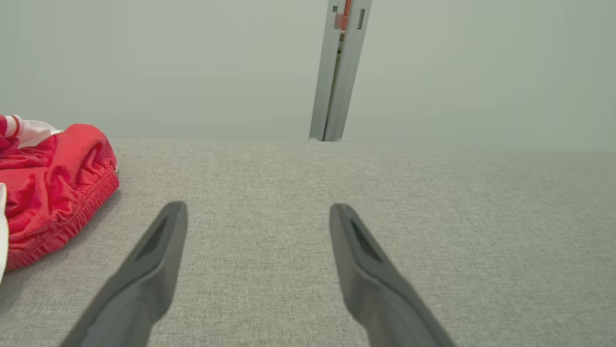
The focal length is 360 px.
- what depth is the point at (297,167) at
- ~15.4 in
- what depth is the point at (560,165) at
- ~19.8 in
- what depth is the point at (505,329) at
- ~9.5 in
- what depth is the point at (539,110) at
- ~34.9 in
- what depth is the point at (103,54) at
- ~24.8 in
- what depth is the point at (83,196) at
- ~9.8 in
